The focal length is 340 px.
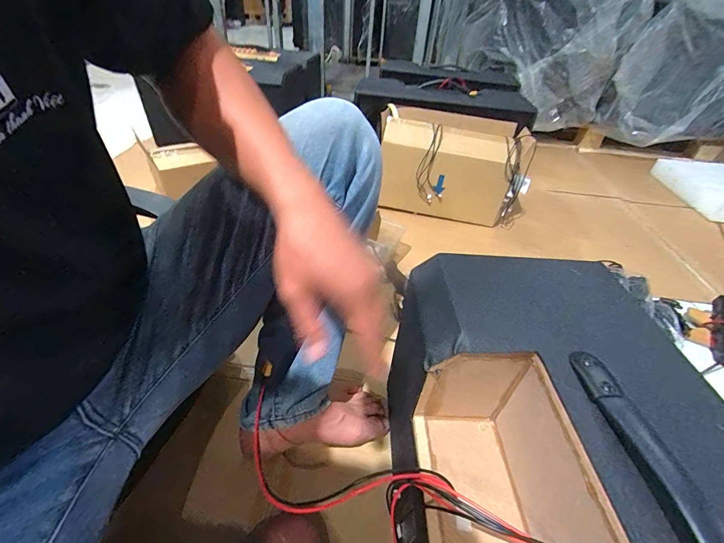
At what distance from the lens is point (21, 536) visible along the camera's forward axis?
0.26 meters

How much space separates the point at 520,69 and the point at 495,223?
984 millimetres

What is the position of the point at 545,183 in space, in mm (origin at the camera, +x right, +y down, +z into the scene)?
(759, -361, 1394)

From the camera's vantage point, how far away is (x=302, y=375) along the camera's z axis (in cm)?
46.9

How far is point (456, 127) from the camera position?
105.3 cm

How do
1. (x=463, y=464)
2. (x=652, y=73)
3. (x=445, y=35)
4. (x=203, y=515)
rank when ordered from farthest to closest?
(x=445, y=35) → (x=652, y=73) → (x=203, y=515) → (x=463, y=464)

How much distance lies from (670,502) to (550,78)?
1.88m

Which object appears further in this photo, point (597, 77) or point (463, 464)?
point (597, 77)

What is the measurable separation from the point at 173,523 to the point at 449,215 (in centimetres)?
99.3

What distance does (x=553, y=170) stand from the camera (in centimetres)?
146.1

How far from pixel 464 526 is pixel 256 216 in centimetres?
38.5

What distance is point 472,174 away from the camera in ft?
3.35

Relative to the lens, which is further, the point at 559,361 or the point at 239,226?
the point at 239,226

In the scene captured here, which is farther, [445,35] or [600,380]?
[445,35]

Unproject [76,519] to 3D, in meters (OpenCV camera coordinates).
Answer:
(-0.241, 0.210, 0.285)

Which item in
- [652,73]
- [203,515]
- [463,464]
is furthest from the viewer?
[652,73]

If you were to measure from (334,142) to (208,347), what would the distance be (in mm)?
288

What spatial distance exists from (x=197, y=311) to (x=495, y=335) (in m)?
0.32

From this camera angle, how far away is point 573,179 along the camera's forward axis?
1438mm

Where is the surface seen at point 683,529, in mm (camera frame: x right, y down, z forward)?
(197, 158, 207)

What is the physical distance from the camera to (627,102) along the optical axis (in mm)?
1586

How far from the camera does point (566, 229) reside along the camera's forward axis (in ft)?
4.19

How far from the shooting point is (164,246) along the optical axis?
396 mm
